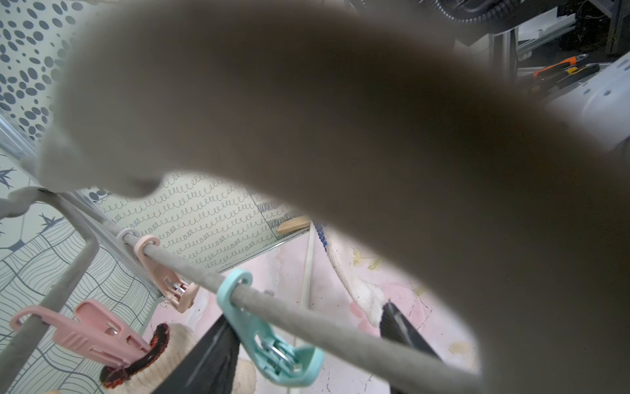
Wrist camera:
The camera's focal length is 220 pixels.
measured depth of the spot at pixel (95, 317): 14.0 cm.
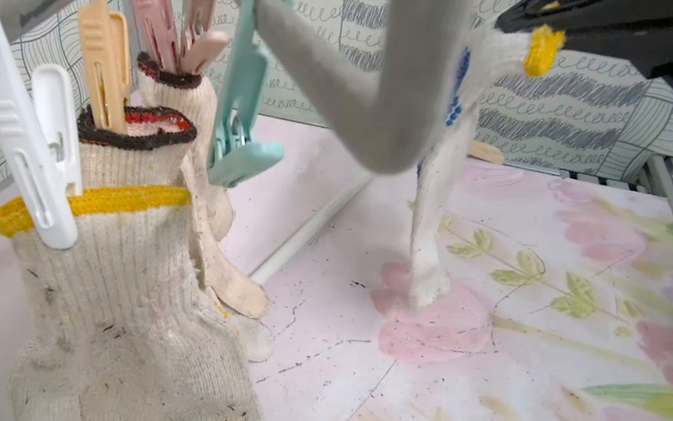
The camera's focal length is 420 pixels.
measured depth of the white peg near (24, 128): 11.1 cm.
